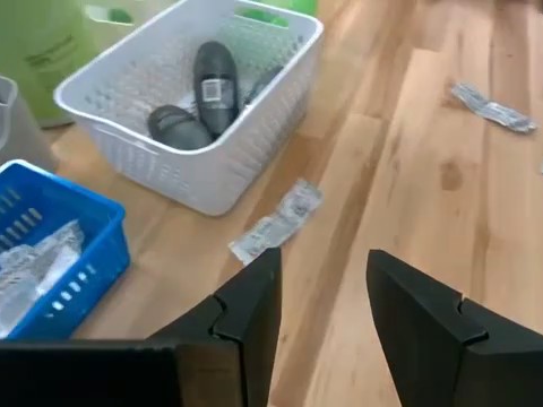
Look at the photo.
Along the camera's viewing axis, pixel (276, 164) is 0.341 metres out.
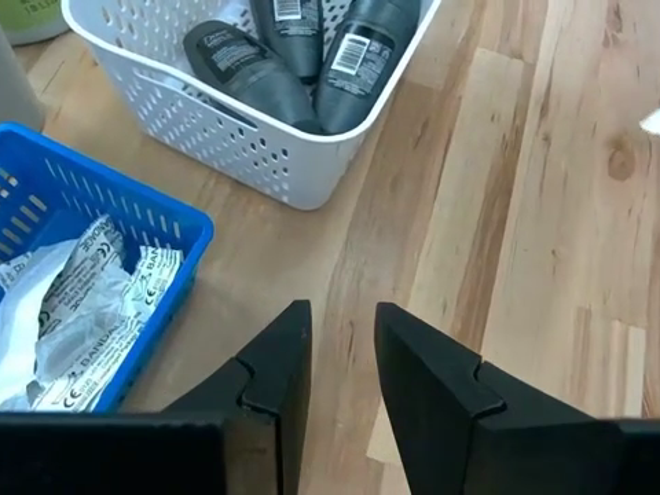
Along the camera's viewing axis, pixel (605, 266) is 0.269 metres out.
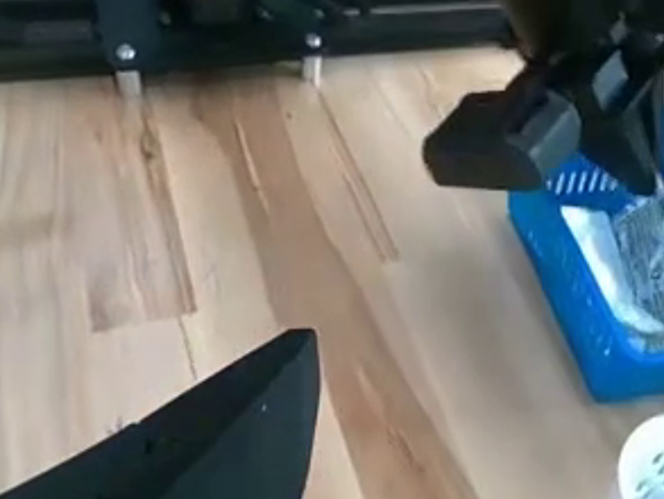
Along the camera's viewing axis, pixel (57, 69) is 0.433 metres out.
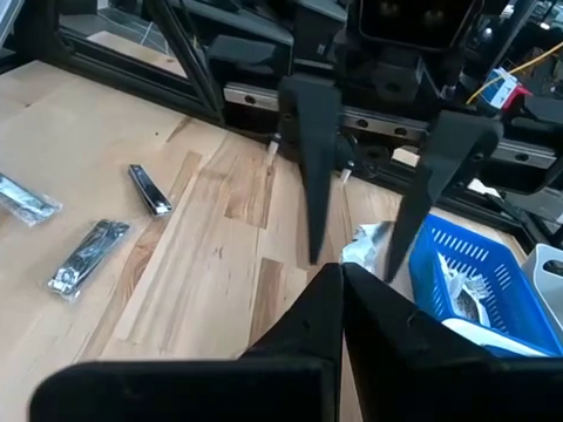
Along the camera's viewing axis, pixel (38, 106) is 0.410 metres out.
